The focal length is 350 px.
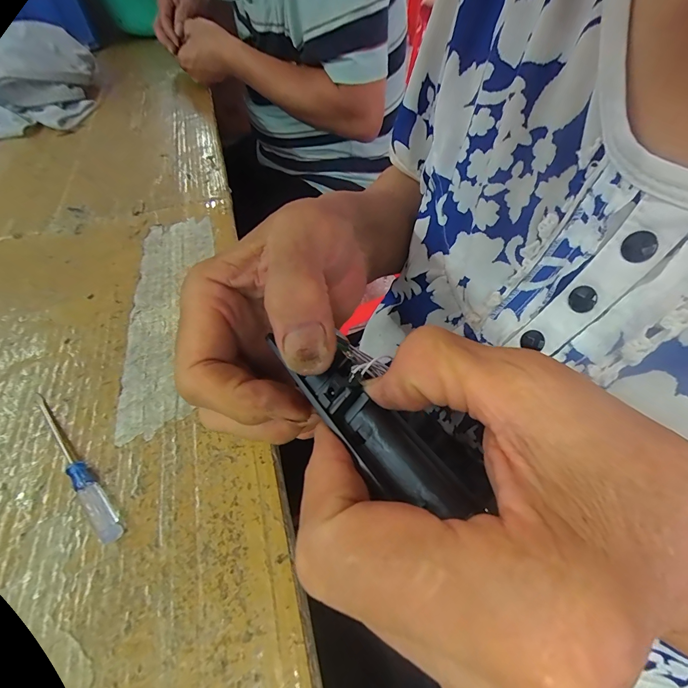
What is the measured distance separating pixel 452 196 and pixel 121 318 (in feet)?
0.865

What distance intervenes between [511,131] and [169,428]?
0.247 meters

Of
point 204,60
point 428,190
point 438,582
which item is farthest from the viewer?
point 204,60

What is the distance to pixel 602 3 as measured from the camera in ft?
0.429

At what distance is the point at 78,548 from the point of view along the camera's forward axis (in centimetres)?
18.2

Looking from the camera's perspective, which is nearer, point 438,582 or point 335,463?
point 438,582

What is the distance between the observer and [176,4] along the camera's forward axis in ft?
1.993

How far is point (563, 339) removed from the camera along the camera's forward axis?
0.159m

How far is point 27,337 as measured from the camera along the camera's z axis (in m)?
0.274

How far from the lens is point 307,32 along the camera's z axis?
0.509m

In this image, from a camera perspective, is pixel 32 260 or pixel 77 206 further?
pixel 77 206

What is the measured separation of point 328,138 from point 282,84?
6.58 inches

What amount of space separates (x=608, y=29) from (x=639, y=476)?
0.516 ft

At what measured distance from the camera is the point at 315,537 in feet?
0.258

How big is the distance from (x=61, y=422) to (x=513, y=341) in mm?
278

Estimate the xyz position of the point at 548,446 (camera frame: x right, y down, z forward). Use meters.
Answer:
(0.051, 0.025, 0.088)

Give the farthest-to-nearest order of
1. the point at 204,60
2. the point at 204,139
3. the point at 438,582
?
the point at 204,60
the point at 204,139
the point at 438,582

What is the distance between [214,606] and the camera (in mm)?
165

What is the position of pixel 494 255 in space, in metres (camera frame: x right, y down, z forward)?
(0.079, -0.047, 0.186)

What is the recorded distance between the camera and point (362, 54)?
0.501 metres

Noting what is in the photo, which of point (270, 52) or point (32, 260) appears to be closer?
point (32, 260)

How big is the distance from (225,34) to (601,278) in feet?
2.173

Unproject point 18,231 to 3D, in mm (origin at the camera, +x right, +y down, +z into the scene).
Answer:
(-343, -119, 372)
